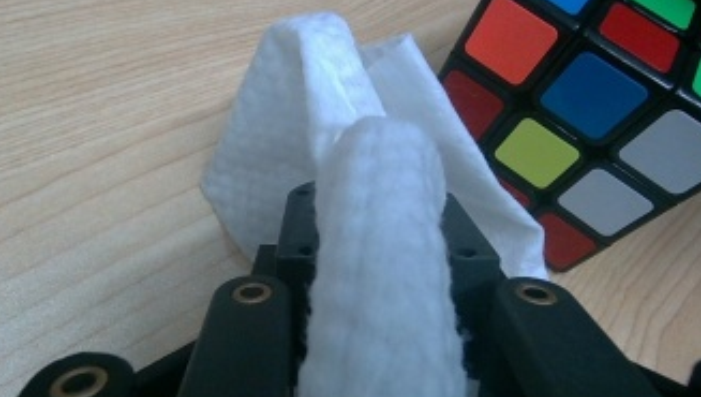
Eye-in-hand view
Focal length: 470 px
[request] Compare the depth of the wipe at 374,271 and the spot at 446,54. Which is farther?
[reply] spot at 446,54
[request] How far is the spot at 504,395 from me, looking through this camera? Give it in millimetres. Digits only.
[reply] 60
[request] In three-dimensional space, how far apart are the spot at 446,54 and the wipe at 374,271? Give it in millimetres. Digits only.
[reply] 126
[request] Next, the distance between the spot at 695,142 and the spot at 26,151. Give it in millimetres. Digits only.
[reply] 143
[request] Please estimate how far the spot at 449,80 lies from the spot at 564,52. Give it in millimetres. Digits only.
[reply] 27
